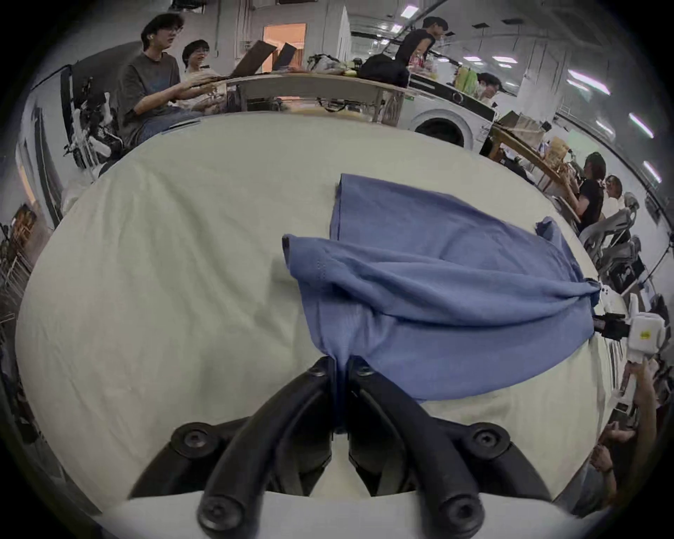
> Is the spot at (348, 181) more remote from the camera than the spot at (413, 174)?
No.
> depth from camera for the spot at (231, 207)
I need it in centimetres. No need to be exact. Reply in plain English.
I'd say 21 centimetres.
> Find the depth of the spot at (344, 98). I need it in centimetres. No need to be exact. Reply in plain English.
Roughly 79 centimetres.
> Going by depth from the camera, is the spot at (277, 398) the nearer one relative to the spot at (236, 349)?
Yes.
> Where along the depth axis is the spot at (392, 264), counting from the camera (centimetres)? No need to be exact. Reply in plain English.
Around 17 centimetres.
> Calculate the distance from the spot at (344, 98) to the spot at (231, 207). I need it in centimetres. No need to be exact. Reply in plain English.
Roughly 101 centimetres in a straight line.
